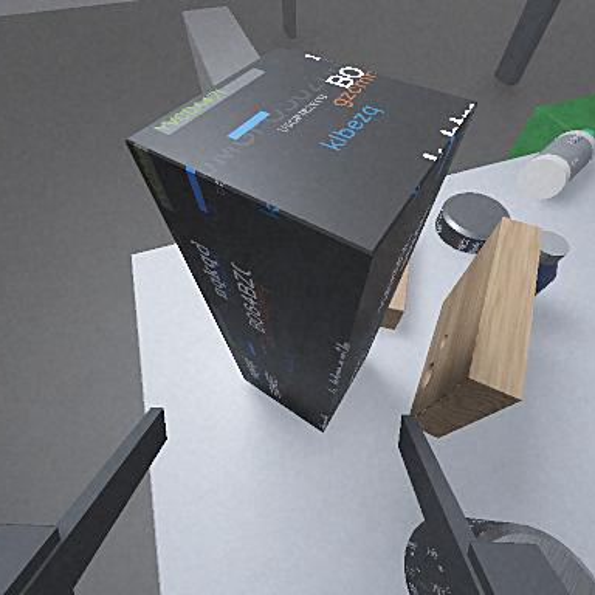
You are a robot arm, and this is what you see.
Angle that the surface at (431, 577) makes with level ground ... 90°
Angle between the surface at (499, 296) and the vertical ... 90°
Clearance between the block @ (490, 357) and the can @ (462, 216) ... 8.4 cm
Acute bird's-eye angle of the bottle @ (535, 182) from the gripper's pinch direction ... 44°
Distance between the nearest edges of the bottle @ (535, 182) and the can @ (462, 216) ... 8.8 cm
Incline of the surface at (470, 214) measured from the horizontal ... 0°
